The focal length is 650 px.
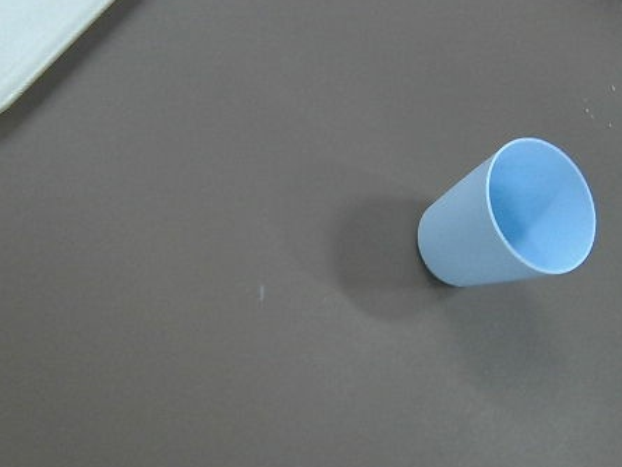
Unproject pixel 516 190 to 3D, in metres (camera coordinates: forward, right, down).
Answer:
(0.404, 0.127, -0.026)

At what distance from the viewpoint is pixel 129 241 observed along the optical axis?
1.111 ft

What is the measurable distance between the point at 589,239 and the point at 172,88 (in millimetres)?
250

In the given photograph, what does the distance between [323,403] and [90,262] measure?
0.146 m

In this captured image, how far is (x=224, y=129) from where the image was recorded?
38.1 centimetres

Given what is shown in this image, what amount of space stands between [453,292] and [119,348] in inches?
8.30

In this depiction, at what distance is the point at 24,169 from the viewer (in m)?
0.327

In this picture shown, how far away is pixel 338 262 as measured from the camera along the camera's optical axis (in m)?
0.388

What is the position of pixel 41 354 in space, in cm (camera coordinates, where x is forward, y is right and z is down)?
(30.6, -12.8, 5.7)

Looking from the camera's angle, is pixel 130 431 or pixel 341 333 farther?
pixel 341 333

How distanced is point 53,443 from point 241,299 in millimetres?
117

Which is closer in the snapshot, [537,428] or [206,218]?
[206,218]

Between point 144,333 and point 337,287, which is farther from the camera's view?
point 337,287

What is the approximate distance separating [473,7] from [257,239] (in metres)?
0.267

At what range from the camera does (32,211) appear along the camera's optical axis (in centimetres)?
32.3

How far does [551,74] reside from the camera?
0.517 metres

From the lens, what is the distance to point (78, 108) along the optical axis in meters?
0.348

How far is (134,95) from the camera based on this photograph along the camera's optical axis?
1.192ft

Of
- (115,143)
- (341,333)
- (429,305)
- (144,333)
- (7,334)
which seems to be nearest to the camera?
(7,334)

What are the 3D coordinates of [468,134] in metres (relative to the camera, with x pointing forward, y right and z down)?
(0.462, 0.111, -0.069)

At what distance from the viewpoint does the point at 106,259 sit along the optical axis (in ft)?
1.088

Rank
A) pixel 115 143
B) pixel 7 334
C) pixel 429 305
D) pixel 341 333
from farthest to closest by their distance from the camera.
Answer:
pixel 429 305, pixel 341 333, pixel 115 143, pixel 7 334
